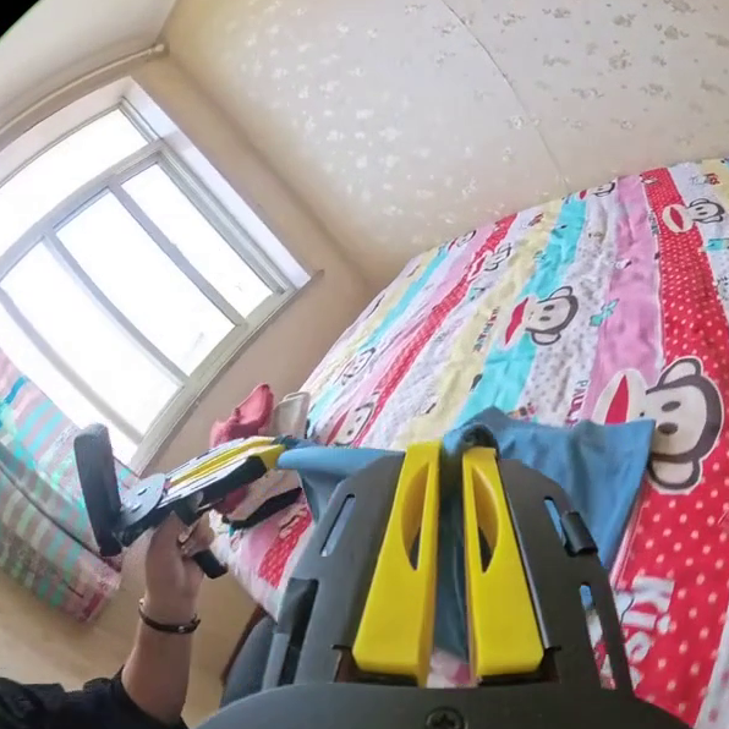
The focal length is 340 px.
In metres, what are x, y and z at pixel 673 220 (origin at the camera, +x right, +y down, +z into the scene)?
(0.751, -0.448, 0.637)

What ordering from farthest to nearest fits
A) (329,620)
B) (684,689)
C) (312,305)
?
1. (312,305)
2. (684,689)
3. (329,620)

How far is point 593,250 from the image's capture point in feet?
2.499

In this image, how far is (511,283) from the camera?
0.881 metres

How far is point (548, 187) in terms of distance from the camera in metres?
1.306

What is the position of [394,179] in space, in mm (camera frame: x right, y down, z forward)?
(111, -971, 1707)

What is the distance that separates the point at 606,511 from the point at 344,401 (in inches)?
31.34

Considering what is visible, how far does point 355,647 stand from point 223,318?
2.129m

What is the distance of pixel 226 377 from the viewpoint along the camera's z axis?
66.66 inches

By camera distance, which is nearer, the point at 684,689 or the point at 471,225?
the point at 684,689

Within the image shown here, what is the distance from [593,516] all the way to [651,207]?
1.024m

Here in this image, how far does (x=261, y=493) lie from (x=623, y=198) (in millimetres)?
1442

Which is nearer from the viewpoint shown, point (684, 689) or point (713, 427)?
point (684, 689)

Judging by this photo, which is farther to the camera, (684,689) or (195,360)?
(195,360)

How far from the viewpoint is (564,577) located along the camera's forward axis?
0.054 metres

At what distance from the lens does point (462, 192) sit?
1563 mm

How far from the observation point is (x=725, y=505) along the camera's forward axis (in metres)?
0.176

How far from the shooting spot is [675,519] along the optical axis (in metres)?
0.208

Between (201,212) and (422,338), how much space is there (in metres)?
1.804

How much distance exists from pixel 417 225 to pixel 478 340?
1.296 m

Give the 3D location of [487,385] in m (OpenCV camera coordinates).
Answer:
(0.224, 0.034, 0.603)

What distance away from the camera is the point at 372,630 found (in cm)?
5.4

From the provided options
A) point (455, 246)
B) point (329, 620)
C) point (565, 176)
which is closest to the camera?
point (329, 620)
